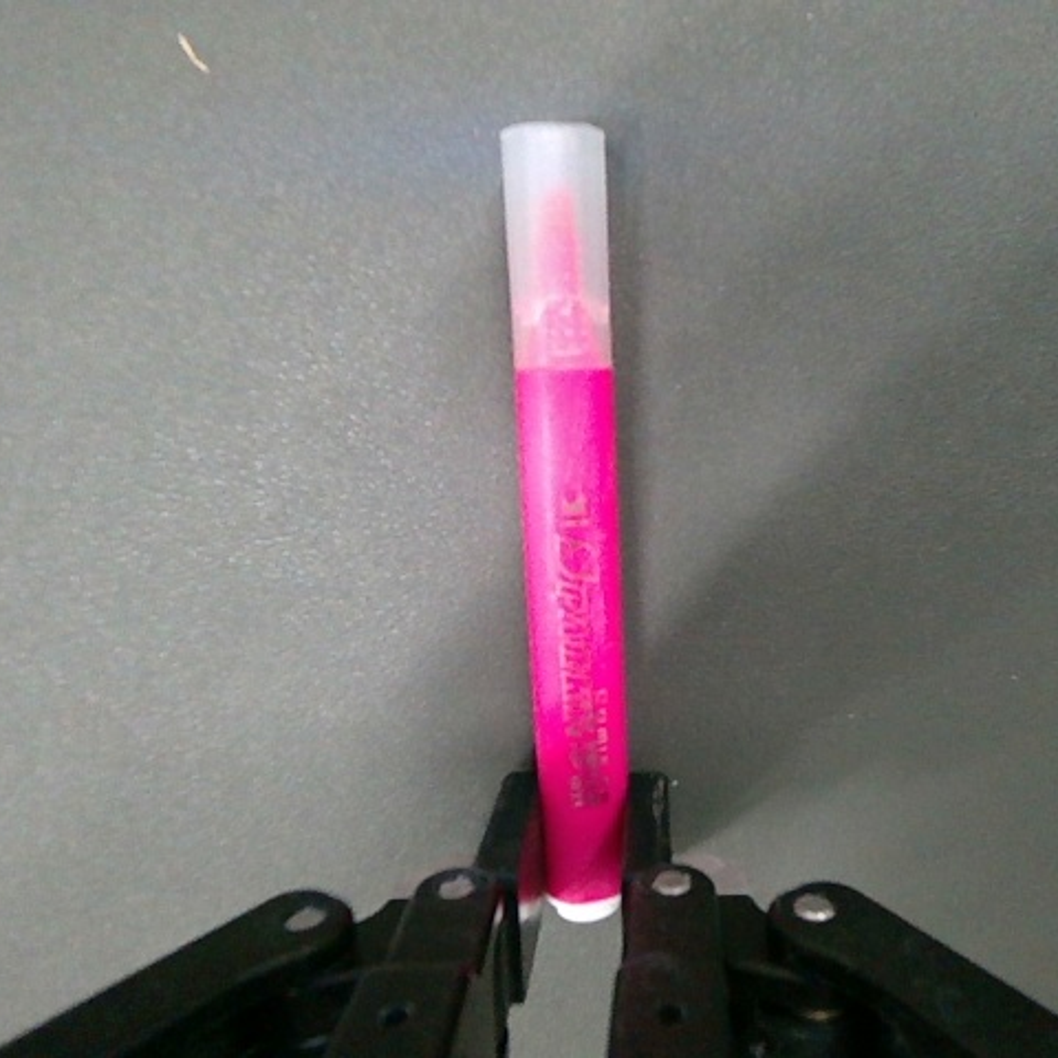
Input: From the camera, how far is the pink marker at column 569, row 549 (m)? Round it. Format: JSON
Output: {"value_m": 0.13}
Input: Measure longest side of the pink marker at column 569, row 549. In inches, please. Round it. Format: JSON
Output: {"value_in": 5}
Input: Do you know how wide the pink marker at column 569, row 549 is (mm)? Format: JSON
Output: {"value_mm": 16}
